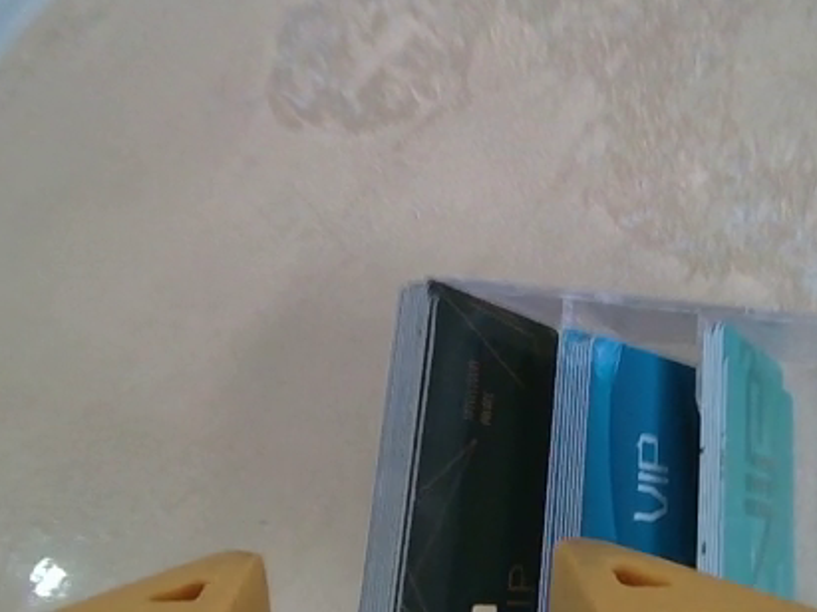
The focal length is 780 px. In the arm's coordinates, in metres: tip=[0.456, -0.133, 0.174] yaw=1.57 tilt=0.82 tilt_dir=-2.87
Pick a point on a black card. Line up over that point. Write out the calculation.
Black card: pixel (476, 515)
Where the gripper would land: (517, 567)
Offset right in the picture ≈ -0.007 m
Offset up in the picture ≈ 0.012 m
Picture right, in the arm's axes = (cos(yaw), sin(yaw)) = (cos(1.57), sin(1.57)) = (0.001, 1.000)
Picture up, in the arm's axes = (-sin(yaw), cos(yaw)) = (-1.000, 0.001)
Move = offset right × picture right + offset up × picture up = -0.007 × (0.001, 1.000) + 0.012 × (-1.000, 0.001) = (-0.012, -0.007) m
Target = tip + move = (0.456, -0.133) + (-0.012, -0.007) = (0.444, -0.140) m
Length of the move = √((-0.012)² + (-0.007)²) = 0.014 m
Lined up already (within 0.02 m)? 0.014 < 0.02, so yes
